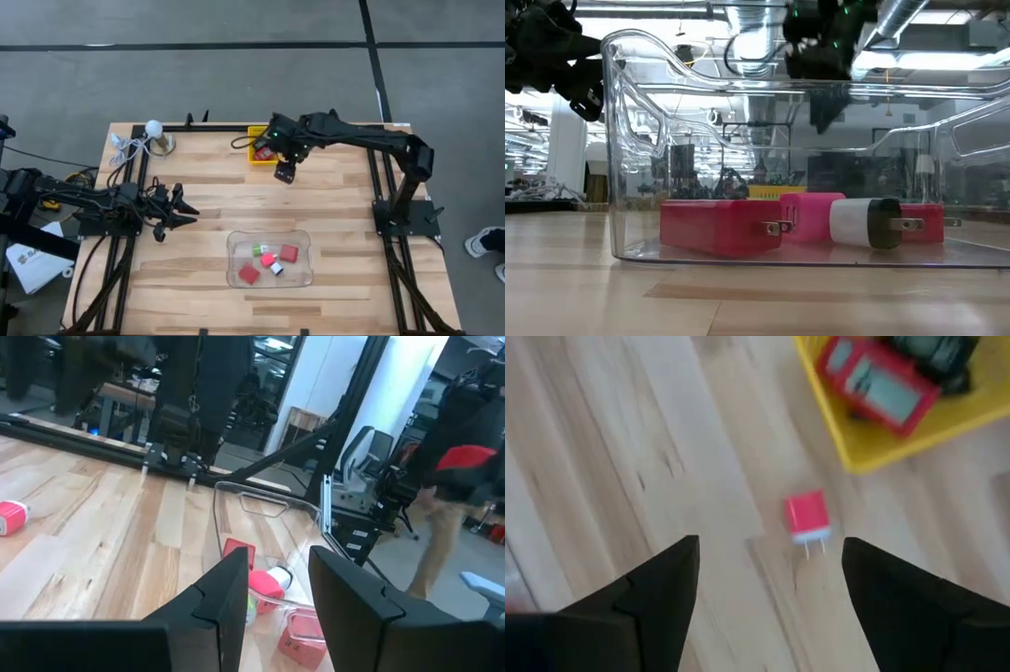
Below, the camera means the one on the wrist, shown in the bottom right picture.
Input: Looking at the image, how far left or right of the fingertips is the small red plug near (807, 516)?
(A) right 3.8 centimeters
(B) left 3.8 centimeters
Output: A
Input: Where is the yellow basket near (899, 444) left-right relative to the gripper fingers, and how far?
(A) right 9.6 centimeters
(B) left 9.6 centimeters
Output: A
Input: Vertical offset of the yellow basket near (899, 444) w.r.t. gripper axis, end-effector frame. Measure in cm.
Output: Up 1.1 centimeters.
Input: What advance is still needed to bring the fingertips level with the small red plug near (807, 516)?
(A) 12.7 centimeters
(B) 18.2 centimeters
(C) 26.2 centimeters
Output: A
